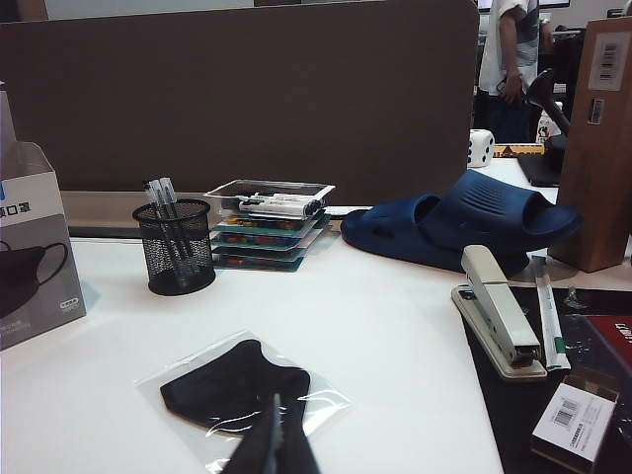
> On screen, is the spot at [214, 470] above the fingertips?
No.
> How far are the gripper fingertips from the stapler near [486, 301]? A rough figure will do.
37 cm.
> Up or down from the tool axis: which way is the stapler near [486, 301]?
Down.
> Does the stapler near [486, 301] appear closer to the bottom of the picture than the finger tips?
No.
